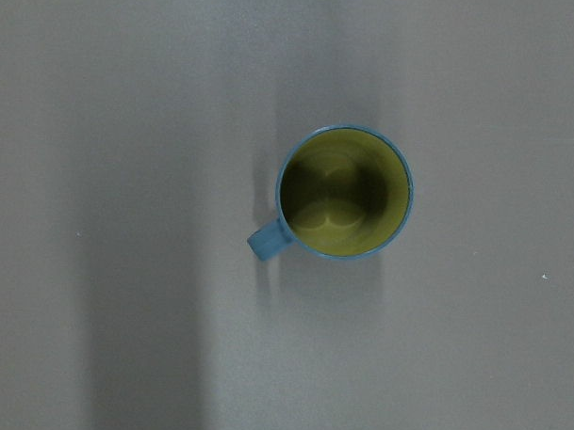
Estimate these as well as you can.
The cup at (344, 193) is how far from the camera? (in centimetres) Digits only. 35.8
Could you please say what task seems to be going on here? Possibly getting ready to pick up the mug
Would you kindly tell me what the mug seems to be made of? Possibly ceramic or plastic
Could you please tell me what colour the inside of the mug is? The inside of the mug is yellowish green.
